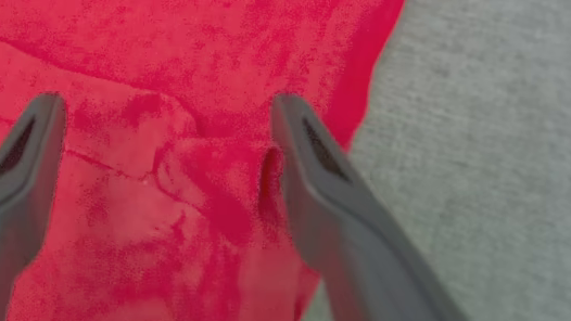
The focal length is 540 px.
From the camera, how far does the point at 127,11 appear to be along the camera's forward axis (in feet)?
0.43

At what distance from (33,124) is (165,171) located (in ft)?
0.12

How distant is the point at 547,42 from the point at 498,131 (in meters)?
0.03

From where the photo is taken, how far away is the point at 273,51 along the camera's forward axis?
13.2 cm

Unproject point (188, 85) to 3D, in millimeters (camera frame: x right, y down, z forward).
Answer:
(-24, -19, 130)

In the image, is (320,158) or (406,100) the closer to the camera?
(320,158)

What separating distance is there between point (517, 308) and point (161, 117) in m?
0.09

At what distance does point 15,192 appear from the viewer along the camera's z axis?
0.254 ft

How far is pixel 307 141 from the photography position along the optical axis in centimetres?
9.7

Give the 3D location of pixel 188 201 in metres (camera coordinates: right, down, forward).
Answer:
(-0.022, 0.009, 0.123)

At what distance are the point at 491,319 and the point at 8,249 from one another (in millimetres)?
103

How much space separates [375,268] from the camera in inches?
3.10

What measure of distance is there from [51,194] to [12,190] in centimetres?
1.3

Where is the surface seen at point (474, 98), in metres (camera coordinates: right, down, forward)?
(0.044, -0.016, 0.139)

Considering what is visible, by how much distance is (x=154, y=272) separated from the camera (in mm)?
121

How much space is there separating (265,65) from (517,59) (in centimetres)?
6.1

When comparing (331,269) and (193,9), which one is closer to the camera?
(331,269)

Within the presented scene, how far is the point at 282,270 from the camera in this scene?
0.12 m

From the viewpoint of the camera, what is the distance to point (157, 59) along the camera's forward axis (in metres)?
0.13

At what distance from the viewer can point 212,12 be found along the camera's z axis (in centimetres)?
13.2
